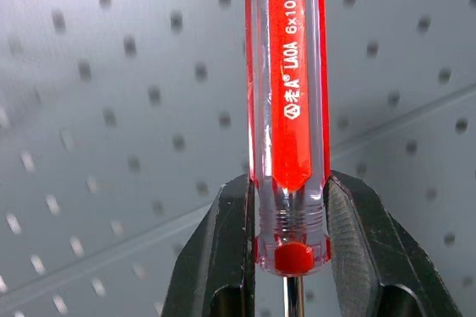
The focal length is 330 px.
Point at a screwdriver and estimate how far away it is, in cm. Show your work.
Position in the image: (286, 34)
Opposite edges: (249, 155), (329, 153)
Apparent span = sqrt((329 - 249)^2 + (155 - 153)^2) = 80 px
Real span ≈ 2.3 cm
Distance = focal length * real span / apparent span = 330 * 2.3 / 80 = 9.5 cm
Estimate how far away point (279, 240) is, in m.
0.095
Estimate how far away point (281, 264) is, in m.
0.095
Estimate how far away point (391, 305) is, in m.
0.060
